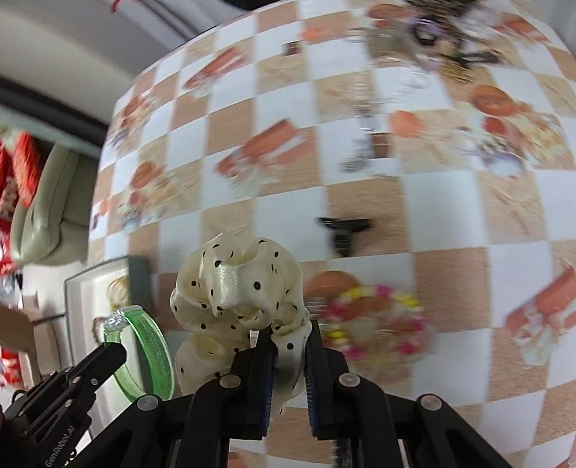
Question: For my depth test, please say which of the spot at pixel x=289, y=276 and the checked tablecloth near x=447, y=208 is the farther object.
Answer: The checked tablecloth near x=447, y=208.

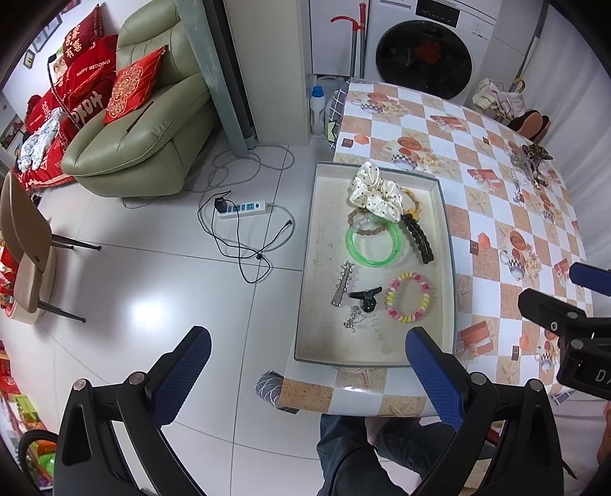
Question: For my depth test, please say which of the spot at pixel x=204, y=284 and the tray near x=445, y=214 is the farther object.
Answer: The spot at pixel x=204, y=284.

